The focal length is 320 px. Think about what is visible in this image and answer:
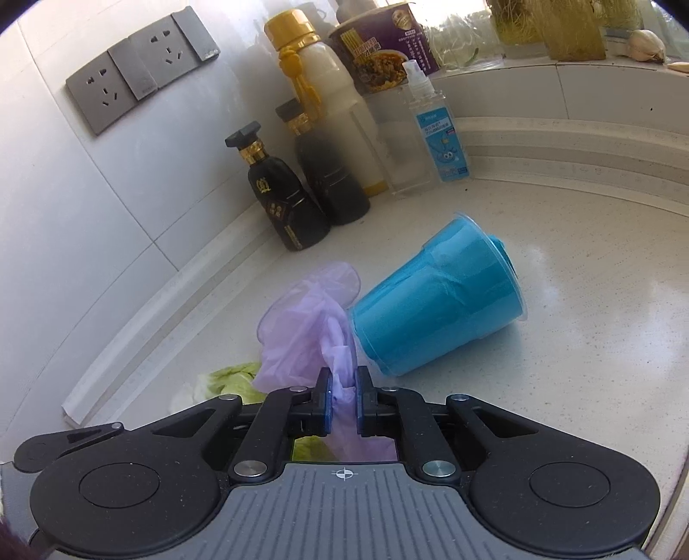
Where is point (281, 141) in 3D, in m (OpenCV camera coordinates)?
(-0.073, -0.171, 0.316)

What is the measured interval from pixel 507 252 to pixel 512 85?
16.2 cm

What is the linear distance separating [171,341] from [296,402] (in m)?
0.30

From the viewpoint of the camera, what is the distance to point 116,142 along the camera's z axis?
9.54 inches

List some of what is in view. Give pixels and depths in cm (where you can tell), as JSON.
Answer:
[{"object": "glove", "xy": [301, 328]}, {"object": "cup", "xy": [434, 310], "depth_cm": 14.4}]

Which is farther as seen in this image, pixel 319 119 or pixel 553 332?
pixel 319 119

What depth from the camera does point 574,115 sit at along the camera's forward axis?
0.19 meters

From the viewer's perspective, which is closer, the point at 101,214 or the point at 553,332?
the point at 553,332

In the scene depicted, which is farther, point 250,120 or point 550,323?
point 250,120

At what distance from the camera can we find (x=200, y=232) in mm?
332

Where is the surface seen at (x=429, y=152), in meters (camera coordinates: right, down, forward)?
(0.078, -0.144, 0.288)

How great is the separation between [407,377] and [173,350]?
0.902 feet

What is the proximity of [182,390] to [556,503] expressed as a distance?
1.005 feet

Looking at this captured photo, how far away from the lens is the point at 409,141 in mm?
312

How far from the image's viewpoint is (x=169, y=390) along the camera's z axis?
28.1 cm

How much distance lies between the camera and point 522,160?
0.26 m

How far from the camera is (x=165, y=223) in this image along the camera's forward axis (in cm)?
30.5
